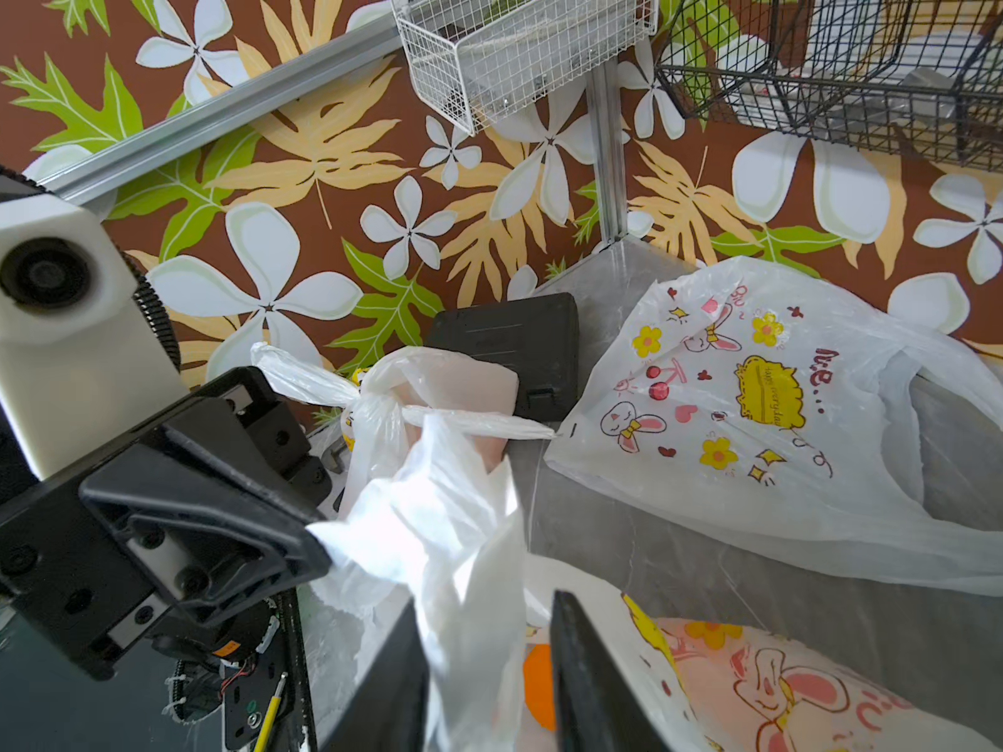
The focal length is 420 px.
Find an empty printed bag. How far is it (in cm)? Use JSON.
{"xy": [735, 417], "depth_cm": 48.2}
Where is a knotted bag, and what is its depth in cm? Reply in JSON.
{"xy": [372, 396], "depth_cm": 42.5}
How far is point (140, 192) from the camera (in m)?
0.479
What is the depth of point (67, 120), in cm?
42.3
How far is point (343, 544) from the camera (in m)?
0.111
